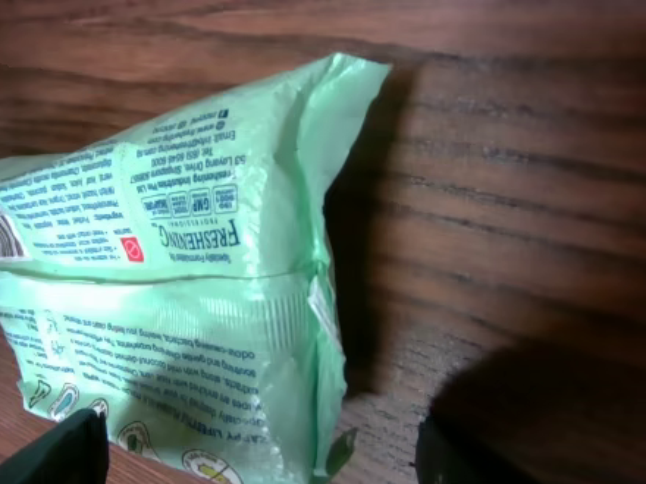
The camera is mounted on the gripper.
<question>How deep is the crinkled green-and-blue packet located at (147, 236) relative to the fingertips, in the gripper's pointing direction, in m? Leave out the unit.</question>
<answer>0.012</answer>
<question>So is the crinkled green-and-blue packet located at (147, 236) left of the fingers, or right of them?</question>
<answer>left</answer>
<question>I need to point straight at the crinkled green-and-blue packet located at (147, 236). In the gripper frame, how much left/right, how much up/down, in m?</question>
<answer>left 0.022, up 0.038</answer>
